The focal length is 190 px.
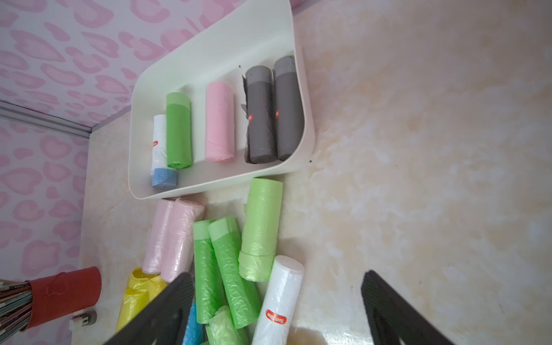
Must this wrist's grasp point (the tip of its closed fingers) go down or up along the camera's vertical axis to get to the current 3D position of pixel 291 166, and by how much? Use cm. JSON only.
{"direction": "up", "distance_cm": 5.9}

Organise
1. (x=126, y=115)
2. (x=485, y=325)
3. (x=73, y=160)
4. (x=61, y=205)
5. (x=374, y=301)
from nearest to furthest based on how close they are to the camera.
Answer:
(x=374, y=301), (x=485, y=325), (x=126, y=115), (x=61, y=205), (x=73, y=160)

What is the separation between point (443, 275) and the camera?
0.218 meters

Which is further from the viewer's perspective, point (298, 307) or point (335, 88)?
point (335, 88)

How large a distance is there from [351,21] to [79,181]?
2.953 feet

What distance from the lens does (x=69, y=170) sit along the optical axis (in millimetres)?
643

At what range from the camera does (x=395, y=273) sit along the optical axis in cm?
23.7

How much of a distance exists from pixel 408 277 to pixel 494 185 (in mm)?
133

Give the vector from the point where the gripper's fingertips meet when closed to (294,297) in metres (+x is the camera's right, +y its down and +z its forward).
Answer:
(0.027, 0.101, 0.159)

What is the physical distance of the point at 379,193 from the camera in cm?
25.6

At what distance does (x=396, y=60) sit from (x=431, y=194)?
0.573ft

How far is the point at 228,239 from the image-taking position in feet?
0.998

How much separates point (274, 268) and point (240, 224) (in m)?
0.105

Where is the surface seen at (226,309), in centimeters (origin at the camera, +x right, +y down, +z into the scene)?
(-6.8, 18.6, 28.3)

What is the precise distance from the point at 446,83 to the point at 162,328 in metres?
0.348

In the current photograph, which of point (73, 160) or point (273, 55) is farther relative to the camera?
point (73, 160)

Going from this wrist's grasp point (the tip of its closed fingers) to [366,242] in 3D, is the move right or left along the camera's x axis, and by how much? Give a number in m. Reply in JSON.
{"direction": "right", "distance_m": 0.122}

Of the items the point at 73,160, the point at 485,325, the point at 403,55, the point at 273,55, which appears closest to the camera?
the point at 485,325

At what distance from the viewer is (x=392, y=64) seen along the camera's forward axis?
27.0cm

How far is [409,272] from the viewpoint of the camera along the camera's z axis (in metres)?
0.231

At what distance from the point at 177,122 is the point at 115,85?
287 millimetres

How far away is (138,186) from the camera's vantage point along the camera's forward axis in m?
0.378

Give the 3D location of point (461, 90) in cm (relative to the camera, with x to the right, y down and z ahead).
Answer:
(22.9, -9.3, 23.4)

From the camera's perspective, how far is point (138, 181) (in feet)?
1.252

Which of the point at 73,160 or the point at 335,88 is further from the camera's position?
the point at 73,160

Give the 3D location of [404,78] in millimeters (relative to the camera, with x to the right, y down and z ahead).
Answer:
(178, -120, 262)

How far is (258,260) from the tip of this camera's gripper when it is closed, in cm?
18.5
